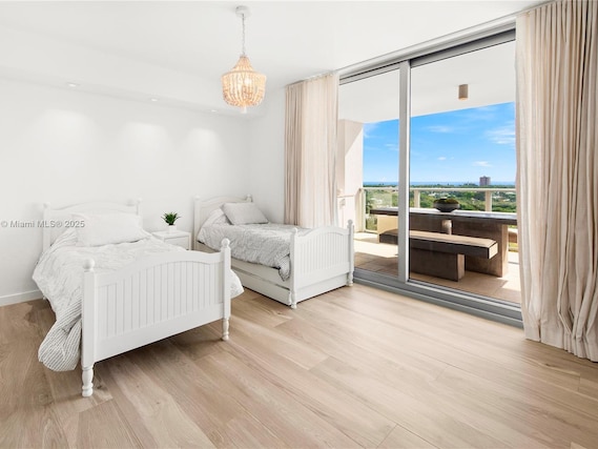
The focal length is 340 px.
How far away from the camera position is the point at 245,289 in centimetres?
389

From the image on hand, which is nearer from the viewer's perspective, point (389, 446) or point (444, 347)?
point (389, 446)

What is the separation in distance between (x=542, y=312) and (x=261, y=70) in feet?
11.8

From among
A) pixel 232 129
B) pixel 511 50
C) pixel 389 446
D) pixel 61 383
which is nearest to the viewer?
pixel 389 446

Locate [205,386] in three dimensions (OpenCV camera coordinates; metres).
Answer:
(-0.56, 0.97, 2.01)

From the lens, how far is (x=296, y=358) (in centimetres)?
237

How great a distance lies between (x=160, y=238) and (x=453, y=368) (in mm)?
3129

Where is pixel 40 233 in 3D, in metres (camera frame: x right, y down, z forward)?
(-2.67, 0.10, 3.38)

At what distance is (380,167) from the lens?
13.0 feet

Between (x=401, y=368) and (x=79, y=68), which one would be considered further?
(x=79, y=68)

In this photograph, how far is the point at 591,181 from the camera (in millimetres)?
2392

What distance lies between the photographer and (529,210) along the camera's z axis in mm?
2716

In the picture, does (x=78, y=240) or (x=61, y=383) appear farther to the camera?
(x=78, y=240)

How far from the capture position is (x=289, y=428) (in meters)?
1.69

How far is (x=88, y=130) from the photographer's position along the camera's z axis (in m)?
3.63

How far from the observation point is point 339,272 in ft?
12.6

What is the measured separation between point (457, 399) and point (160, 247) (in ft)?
8.34

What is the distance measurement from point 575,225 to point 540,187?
1.18 feet

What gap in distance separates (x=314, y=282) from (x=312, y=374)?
1.41 metres

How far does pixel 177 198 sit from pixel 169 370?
2.70m

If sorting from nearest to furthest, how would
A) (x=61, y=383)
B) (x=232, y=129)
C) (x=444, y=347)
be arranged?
(x=61, y=383) → (x=444, y=347) → (x=232, y=129)

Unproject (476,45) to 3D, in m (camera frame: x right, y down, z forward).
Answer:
(1.61, -1.62, 3.14)

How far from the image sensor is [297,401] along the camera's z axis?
1899 millimetres
